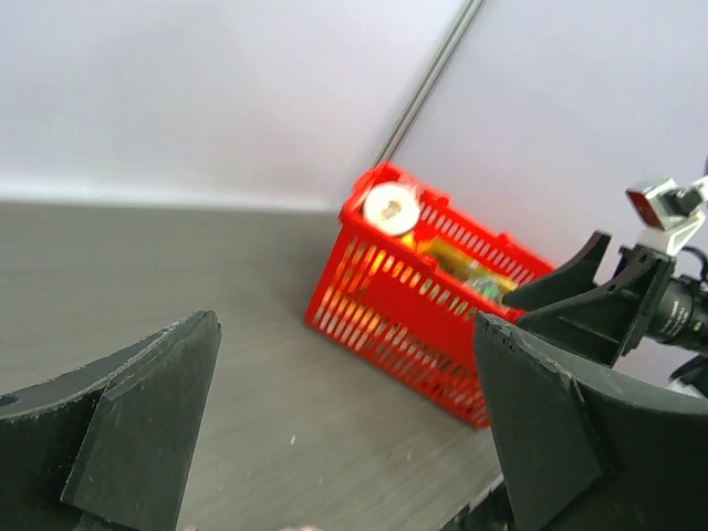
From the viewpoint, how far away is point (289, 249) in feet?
2.993

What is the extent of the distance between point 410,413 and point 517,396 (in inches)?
25.24

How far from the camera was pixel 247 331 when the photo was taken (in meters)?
0.679

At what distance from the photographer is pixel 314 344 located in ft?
2.397

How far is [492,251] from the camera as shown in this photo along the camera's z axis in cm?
89.1

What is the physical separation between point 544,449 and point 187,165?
862 millimetres

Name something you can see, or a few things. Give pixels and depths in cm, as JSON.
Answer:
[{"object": "basket", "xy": [388, 320], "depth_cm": 69.0}]

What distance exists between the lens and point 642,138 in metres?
0.760

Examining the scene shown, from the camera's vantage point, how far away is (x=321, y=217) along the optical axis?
3.586ft

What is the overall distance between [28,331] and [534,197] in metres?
0.883

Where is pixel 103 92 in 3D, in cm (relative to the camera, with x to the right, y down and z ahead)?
(-38.8, -27.0, 66.2)

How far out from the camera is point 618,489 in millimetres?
70

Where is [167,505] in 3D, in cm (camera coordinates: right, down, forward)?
(-4.7, 5.9, 10.7)

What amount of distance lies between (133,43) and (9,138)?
0.751 ft

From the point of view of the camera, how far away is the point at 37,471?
2.46 inches

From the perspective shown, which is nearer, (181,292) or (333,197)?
(181,292)

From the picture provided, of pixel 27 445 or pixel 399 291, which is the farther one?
pixel 399 291

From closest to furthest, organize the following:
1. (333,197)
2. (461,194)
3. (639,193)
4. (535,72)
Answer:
(639,193), (535,72), (461,194), (333,197)
